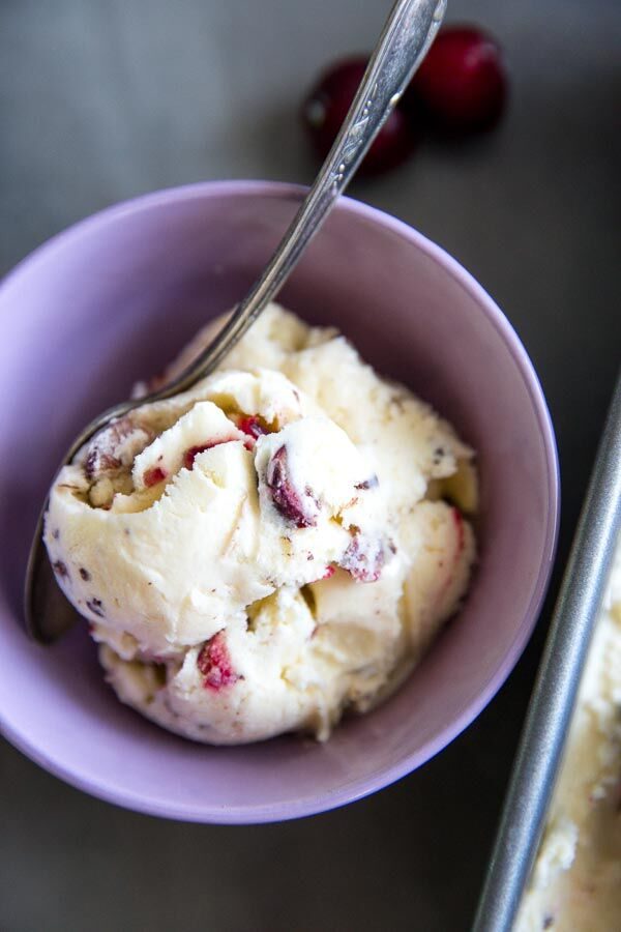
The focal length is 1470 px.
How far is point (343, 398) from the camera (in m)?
0.27
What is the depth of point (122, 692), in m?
0.27
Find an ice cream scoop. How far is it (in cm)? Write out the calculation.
Position in the image: (265, 537)
Edge pixels: (100, 659), (436, 416)
Apparent size = sqrt((436 - 100)**2 + (659 - 416)**2) = 415 px
Physical size ~ 7.2 cm
Distance from the camera = focal length * physical size / apparent size = 1470 * 7.2 / 415 = 25.5 cm
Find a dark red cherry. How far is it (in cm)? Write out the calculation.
Position in the image: (459, 83)
Edge pixels: (435, 128), (484, 32)
Apparent size = sqrt((484 - 435)**2 + (128 - 32)**2) = 108 px
Physical size ~ 2.3 cm
Distance from the camera = focal length * physical size / apparent size = 1470 * 2.3 / 108 = 31.3 cm
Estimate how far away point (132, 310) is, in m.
0.29
